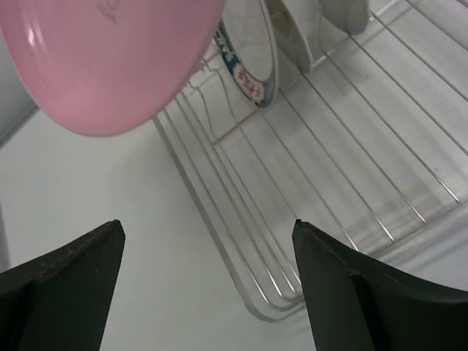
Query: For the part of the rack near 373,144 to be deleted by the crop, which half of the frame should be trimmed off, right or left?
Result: Right
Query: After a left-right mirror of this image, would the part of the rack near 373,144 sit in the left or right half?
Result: Left
